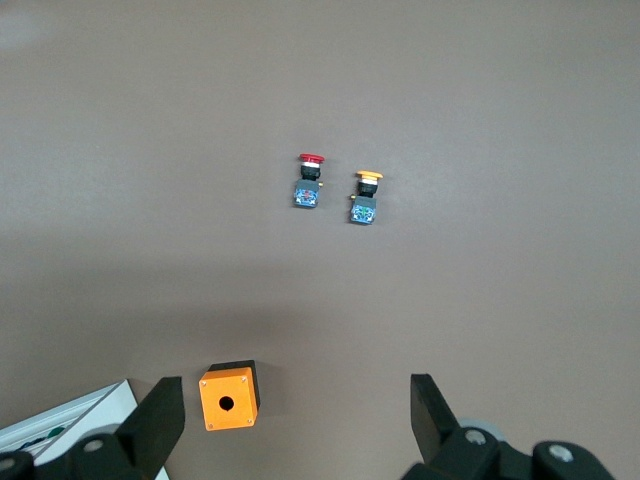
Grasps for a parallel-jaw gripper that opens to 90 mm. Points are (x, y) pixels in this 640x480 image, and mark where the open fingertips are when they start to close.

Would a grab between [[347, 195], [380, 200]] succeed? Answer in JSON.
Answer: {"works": true}

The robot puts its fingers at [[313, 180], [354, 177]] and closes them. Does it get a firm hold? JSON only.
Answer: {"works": false, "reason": "misses"}

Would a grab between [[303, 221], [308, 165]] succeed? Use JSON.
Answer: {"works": false, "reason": "blocked"}

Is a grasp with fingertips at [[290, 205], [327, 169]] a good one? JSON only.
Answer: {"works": false, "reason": "blocked"}

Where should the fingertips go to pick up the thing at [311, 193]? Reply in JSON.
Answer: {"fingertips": [[289, 189], [324, 197]]}

